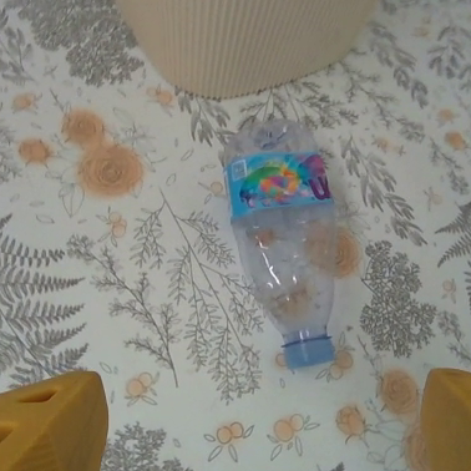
Measure the width of the bottle from the image.
a. 6.6 centimeters
b. 14.1 centimeters
a.

Estimate the distance from the camera to the pale bin.
a. 31.0 centimeters
b. 54.7 centimeters
a.

What would a ruler say the bottle is, lengthwise?
a. 17.0 centimeters
b. 10.0 centimeters
a.

So how far away from us is the bottle in this picture?
a. 15.4 centimeters
b. 136.0 centimeters
c. 31.9 centimeters
d. 65.8 centimeters
c.

Any idea how far the bottle at column 275, row 176 is from the pale bin at column 239, row 5?
a. 17.8 centimeters
b. 11.0 centimeters
b.

